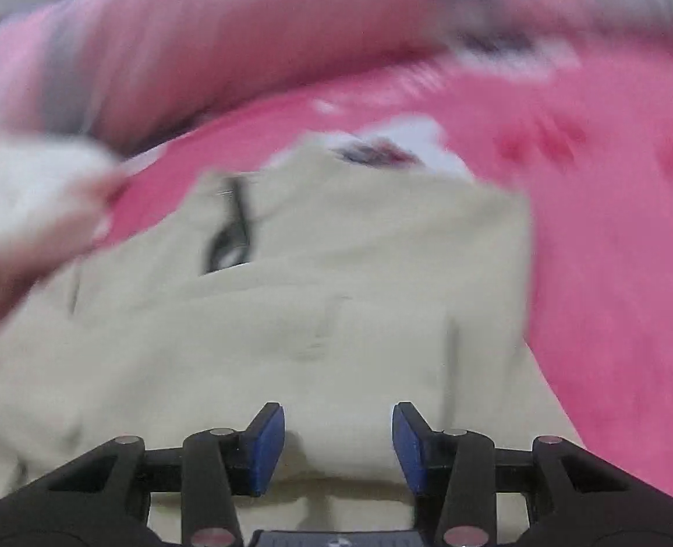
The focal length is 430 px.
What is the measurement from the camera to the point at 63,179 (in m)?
0.459

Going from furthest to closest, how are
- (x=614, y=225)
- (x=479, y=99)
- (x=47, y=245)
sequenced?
1. (x=479, y=99)
2. (x=47, y=245)
3. (x=614, y=225)

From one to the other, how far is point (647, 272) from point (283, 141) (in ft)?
1.422

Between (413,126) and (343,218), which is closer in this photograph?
(343,218)

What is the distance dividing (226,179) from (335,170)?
118 millimetres

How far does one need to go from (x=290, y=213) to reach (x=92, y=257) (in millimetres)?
222

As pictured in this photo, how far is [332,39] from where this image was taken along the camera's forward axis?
586mm

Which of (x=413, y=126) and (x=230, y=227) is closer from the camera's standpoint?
(x=230, y=227)

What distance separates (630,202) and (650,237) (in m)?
0.049

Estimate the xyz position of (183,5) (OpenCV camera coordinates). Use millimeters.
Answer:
(-219, -391, 515)

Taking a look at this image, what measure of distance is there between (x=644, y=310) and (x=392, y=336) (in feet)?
0.570

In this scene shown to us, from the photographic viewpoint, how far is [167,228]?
0.408 m

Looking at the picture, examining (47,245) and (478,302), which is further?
(47,245)

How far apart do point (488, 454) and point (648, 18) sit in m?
0.895

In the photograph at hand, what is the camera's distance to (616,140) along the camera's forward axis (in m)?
0.382

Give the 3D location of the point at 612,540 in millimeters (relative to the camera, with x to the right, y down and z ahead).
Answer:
(41, 39, 46)

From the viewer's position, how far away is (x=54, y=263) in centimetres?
45.3

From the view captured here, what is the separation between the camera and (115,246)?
41.6cm

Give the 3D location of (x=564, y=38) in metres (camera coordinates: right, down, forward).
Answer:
(0.398, -0.427, 0.613)

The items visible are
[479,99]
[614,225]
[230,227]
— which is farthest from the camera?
[479,99]

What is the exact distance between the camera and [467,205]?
0.312m

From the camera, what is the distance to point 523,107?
47.3 cm

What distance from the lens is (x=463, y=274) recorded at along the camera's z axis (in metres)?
0.257
